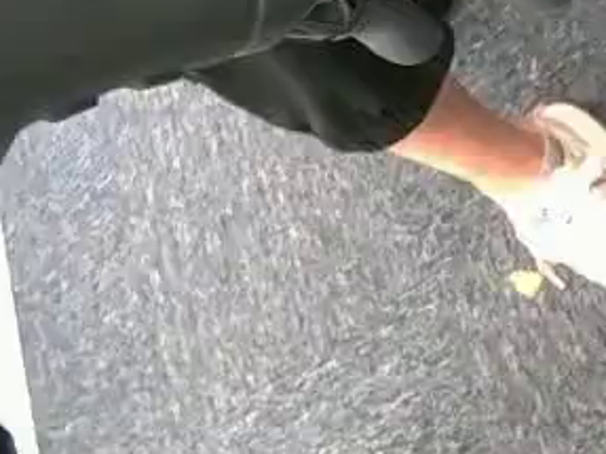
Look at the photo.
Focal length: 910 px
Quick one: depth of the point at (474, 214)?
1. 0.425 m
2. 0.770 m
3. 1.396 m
2. 0.770 m
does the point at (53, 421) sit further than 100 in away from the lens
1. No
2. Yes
1. No
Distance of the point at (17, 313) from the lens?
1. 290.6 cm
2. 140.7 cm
2. 140.7 cm
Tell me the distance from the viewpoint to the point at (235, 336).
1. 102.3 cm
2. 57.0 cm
1. 102.3 cm
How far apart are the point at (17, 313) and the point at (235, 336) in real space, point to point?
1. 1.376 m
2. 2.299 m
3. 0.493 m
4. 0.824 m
3. 0.493 m
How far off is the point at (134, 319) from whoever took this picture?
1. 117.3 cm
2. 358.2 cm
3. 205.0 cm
1. 117.3 cm
